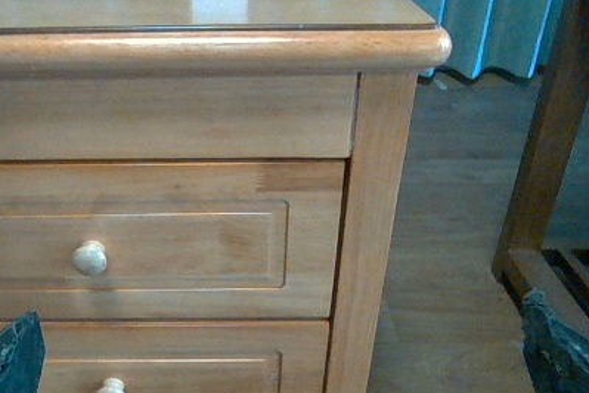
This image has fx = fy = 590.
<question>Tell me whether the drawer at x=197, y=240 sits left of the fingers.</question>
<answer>Yes</answer>
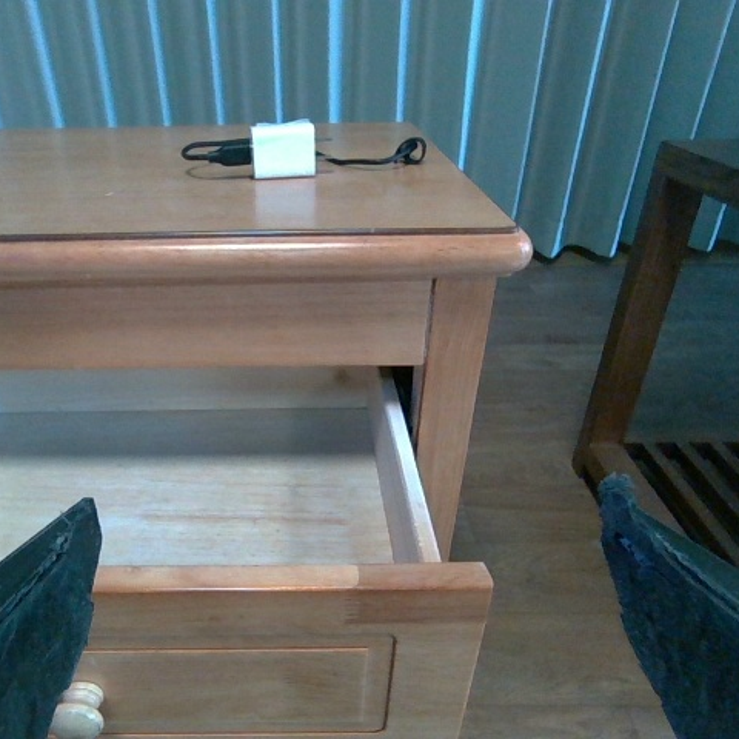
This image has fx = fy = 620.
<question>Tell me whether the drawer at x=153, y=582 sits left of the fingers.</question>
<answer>Yes</answer>
